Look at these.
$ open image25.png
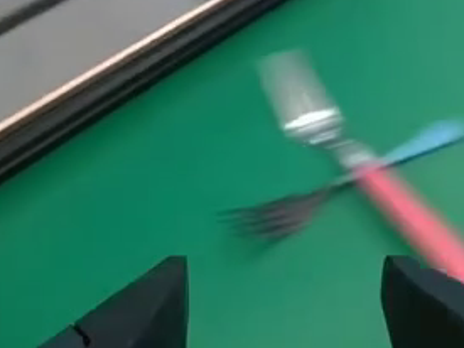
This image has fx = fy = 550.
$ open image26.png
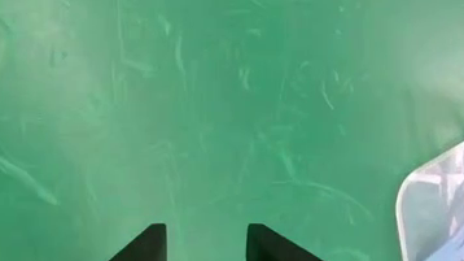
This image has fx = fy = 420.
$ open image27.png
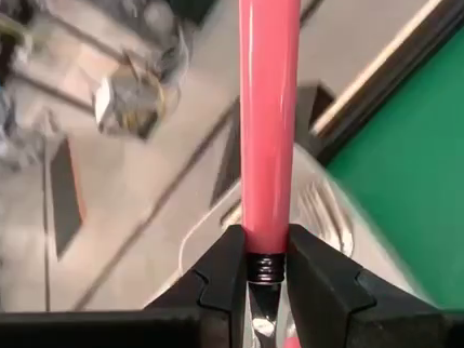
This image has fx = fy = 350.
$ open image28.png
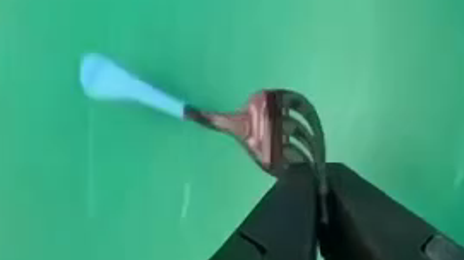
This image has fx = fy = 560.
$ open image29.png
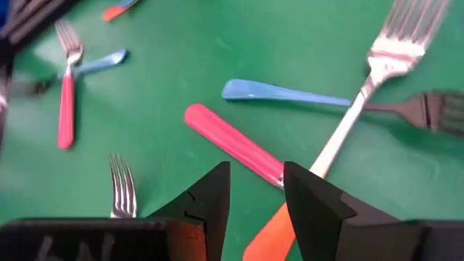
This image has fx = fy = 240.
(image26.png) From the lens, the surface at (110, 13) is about 18.9 cm away.
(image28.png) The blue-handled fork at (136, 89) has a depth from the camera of 24.1 cm.
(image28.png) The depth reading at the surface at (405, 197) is 19.5 cm.
